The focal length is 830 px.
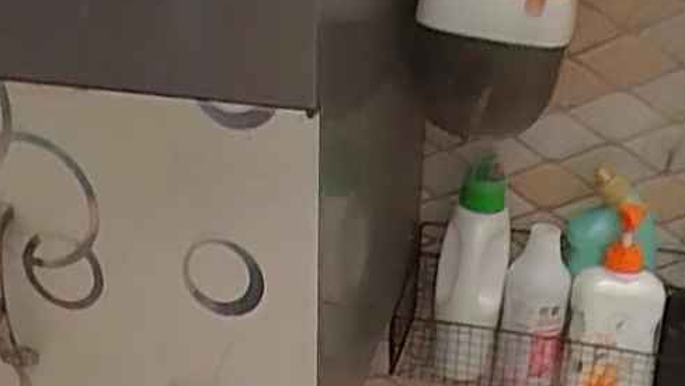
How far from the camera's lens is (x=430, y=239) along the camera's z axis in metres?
0.984

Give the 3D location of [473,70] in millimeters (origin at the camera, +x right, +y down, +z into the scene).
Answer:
(112, -104, 715)

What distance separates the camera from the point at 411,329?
1006mm

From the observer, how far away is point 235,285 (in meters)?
0.566

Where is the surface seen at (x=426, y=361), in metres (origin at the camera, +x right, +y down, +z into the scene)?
(0.092, 0.186, 0.917)

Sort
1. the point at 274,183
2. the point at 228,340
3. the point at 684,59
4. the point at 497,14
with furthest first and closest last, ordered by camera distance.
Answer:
1. the point at 684,59
2. the point at 497,14
3. the point at 228,340
4. the point at 274,183

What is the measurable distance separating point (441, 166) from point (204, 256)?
444mm

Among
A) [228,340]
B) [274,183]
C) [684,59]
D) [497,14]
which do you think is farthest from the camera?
[684,59]

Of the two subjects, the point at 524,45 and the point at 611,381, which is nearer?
the point at 524,45

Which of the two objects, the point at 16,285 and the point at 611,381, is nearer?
the point at 16,285

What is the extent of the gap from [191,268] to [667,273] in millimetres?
598

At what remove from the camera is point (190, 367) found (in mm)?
602

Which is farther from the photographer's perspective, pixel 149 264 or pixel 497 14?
pixel 497 14

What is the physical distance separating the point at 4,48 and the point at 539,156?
0.551 meters

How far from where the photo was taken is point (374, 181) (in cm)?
96.9

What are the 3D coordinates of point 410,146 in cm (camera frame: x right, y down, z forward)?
(7.5, -5.1, 92.3)

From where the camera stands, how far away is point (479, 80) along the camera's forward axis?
2.436 feet

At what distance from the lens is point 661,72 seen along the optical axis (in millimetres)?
857

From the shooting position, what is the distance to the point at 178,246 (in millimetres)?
559

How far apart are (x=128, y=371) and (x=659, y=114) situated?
1.922ft

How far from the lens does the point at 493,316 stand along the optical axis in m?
0.889

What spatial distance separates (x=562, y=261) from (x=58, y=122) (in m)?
0.534

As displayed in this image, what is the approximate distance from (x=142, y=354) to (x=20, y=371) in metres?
0.117
